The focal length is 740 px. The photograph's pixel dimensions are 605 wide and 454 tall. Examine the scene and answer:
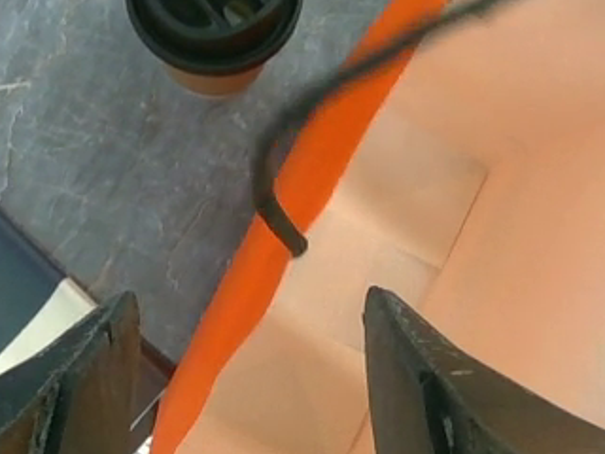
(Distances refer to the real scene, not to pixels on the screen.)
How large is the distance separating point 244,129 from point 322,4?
95mm

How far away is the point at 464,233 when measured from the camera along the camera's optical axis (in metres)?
0.435

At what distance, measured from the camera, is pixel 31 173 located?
429 millimetres

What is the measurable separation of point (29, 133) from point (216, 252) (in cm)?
13.3

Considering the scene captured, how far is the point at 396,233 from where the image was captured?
441 millimetres

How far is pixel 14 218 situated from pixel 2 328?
0.064 meters

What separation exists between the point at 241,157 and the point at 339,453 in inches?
7.12

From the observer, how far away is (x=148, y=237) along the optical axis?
433 mm

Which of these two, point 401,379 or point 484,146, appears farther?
point 484,146

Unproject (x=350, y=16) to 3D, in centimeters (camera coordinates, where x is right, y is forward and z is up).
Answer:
(3.0, 46.7, 13.3)

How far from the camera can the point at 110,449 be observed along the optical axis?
0.384ft

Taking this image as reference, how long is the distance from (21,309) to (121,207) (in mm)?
81

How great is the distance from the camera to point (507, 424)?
84mm

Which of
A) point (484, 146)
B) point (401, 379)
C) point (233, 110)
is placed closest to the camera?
point (401, 379)

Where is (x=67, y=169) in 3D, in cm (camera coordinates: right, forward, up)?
(-14.0, 43.2, 3.4)

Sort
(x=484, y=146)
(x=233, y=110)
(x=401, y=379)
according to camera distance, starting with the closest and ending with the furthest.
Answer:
(x=401, y=379), (x=484, y=146), (x=233, y=110)

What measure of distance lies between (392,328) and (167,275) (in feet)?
1.063

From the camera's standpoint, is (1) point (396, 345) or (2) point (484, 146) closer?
(1) point (396, 345)

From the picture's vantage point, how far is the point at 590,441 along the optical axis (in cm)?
7.8

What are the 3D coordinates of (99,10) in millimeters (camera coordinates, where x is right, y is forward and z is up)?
(-126, 448, 134)

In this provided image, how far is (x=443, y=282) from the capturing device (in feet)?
1.417

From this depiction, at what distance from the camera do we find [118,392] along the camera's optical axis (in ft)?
0.400
